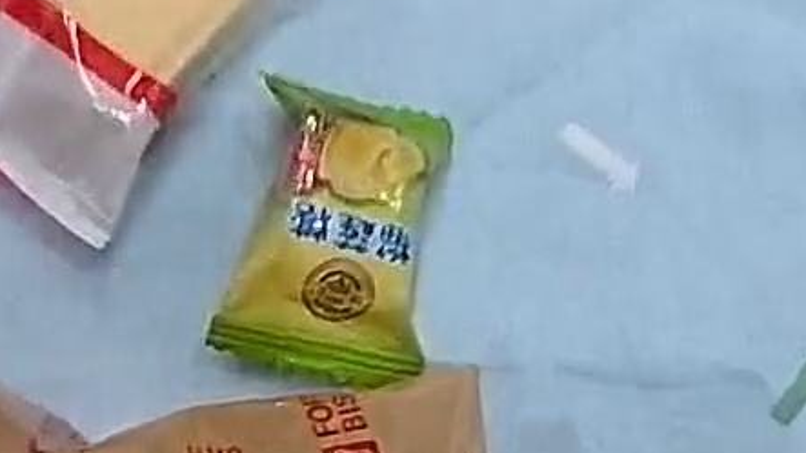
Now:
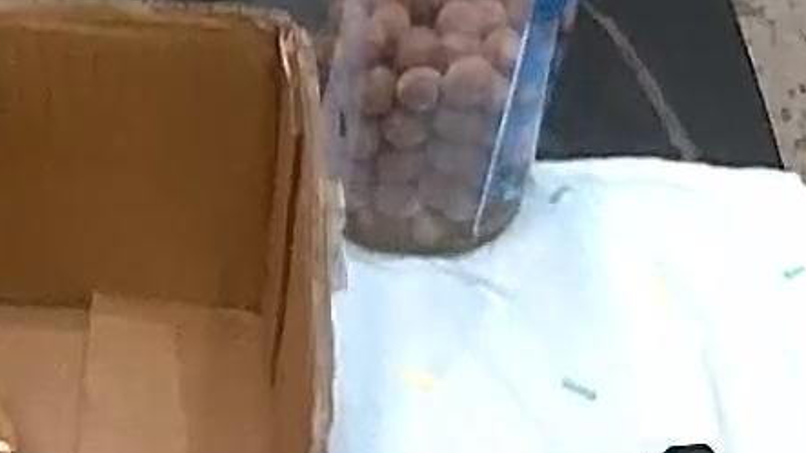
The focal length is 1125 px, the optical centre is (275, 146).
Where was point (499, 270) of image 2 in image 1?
out of view
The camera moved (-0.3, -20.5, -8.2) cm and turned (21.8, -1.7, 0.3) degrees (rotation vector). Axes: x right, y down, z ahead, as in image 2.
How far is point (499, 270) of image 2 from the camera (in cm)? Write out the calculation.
Match in image 1: out of view, so can't triangulate
Estimated depth ≈ 44.6 cm
